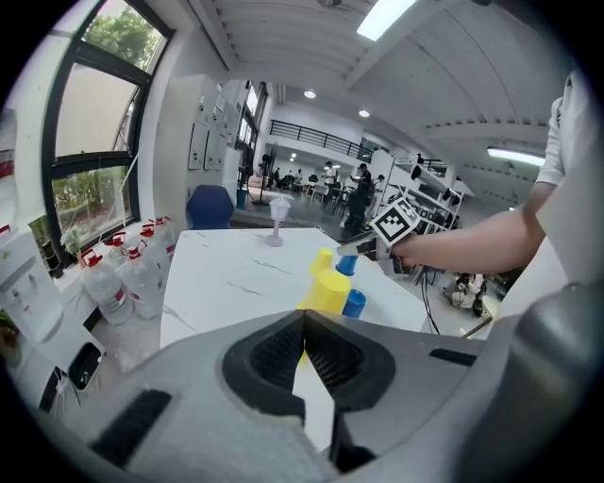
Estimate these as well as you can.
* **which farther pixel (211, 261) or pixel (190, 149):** pixel (190, 149)
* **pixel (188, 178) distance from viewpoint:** 105.5 centimeters
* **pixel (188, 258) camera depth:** 36.2 centimeters
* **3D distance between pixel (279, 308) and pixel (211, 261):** 24.9 centimeters
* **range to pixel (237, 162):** 213.8 centimeters
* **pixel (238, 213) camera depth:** 245.8 centimeters
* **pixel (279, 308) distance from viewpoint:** 30.2 centimeters
